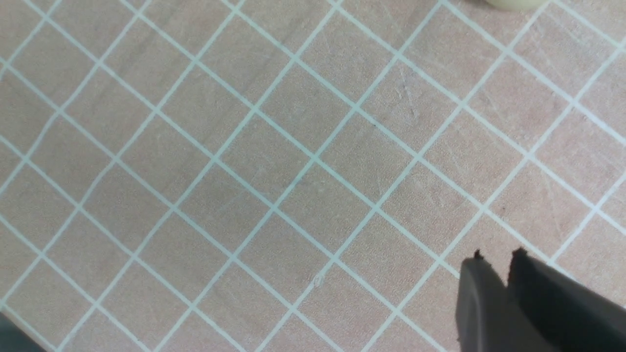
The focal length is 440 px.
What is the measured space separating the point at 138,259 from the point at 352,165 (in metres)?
0.15

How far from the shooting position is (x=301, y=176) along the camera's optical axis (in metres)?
0.28

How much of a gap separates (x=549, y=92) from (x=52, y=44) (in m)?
0.32

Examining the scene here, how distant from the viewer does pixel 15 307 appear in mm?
296

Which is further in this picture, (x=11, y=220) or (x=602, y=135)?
(x=11, y=220)

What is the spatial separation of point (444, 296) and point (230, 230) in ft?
0.45

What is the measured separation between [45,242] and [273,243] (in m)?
0.15

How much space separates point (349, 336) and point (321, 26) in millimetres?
194

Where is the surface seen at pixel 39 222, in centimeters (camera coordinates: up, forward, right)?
(-2.5, 29.5, -18.7)

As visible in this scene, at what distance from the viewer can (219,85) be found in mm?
285

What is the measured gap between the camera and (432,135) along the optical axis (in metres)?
0.27

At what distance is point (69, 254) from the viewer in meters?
0.29

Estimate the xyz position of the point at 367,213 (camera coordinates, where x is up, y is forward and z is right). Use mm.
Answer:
(-18, 274, 28)

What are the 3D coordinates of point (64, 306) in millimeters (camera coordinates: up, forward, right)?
(-80, 293, -169)

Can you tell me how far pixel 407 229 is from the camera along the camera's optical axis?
0.889 feet

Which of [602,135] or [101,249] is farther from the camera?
[101,249]

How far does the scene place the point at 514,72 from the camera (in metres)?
0.27

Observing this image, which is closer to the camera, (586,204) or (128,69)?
(586,204)

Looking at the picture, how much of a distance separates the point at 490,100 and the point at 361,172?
0.290 feet

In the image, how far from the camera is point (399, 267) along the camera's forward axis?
0.27m

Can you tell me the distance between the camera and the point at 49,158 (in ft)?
0.97
